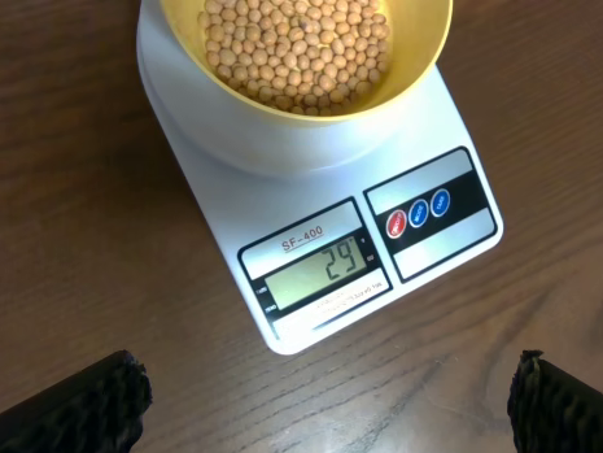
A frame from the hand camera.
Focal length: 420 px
Could a parallel gripper set to 2 inches close around the display? Answer yes or no.
=> yes
What depth does the camera see the bowl at? (in inches) A rough figure will do. Number only.
=> 8
Estimate the physical length of the display from the picture. (in inches) A rough figure will do. Number only.
=> 2
How far is the scale from where the picture was taken? (in inches) A rough figure will do. Number only.
=> 9
